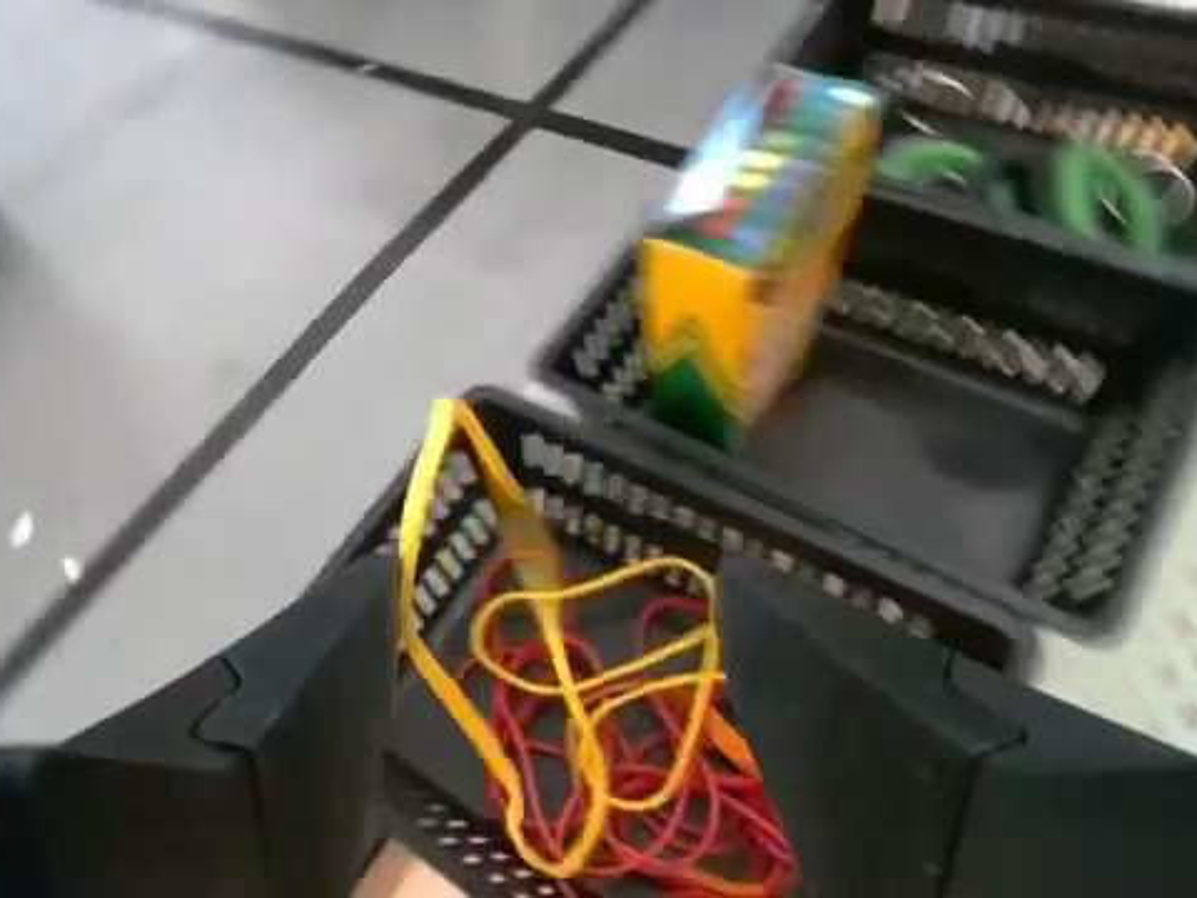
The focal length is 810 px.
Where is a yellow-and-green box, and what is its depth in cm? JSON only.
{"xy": [754, 238], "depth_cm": 18.7}
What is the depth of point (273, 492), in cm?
150.5
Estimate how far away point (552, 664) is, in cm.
23.8
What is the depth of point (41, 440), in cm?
172.9
